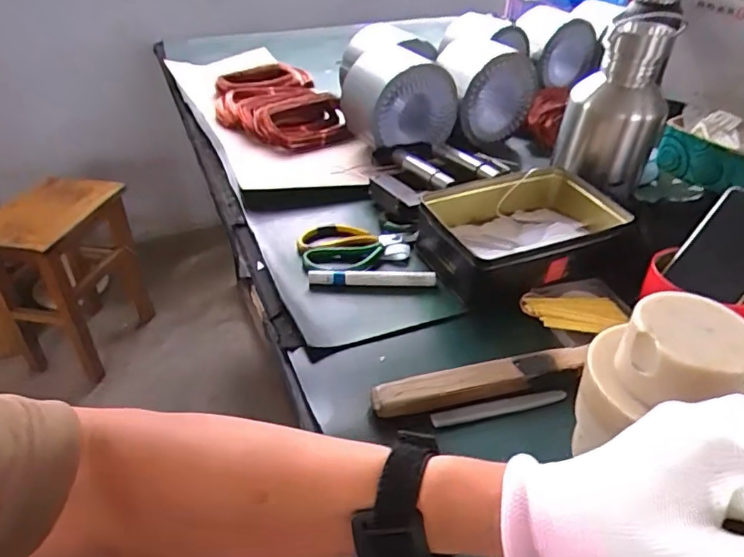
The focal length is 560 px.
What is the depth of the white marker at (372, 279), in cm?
63.3
